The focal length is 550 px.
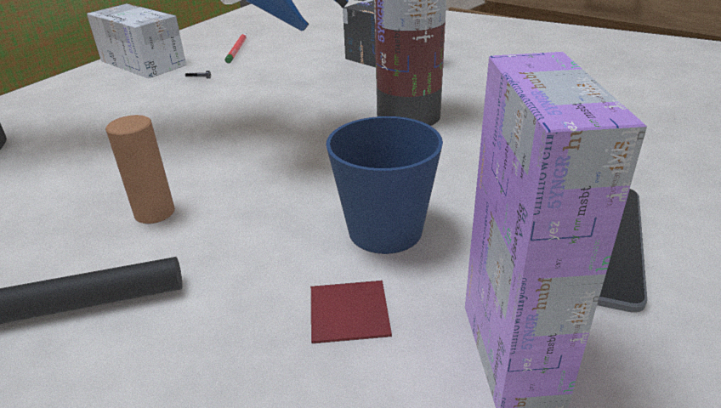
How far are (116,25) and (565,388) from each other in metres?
0.752

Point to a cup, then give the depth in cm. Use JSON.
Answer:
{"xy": [384, 194], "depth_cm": 39.8}

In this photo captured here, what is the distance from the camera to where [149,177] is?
0.465 m

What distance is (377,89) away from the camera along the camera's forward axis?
627 millimetres

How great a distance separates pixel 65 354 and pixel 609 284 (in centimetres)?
37.7

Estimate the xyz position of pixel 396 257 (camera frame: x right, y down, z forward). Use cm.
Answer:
(2.9, 4.2, 43.8)

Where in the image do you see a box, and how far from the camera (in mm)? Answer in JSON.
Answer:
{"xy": [544, 222], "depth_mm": 238}

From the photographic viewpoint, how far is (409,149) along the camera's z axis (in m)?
0.459

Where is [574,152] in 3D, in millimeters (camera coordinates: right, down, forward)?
(85, -21, 219)

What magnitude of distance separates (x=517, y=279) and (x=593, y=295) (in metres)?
0.038

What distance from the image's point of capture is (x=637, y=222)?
452 millimetres

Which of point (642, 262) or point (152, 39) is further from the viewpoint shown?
point (152, 39)

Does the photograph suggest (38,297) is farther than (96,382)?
Yes

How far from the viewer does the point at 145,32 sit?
765 mm

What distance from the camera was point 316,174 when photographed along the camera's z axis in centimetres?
55.0

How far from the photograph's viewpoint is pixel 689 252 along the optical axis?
0.430 meters

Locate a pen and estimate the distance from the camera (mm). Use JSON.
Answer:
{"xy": [235, 48], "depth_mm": 862}

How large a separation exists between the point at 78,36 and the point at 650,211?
95.8 cm

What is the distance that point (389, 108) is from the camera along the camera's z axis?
2.033 ft

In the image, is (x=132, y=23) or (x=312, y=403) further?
(x=132, y=23)

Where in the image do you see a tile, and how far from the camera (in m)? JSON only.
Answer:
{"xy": [349, 312], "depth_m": 0.386}
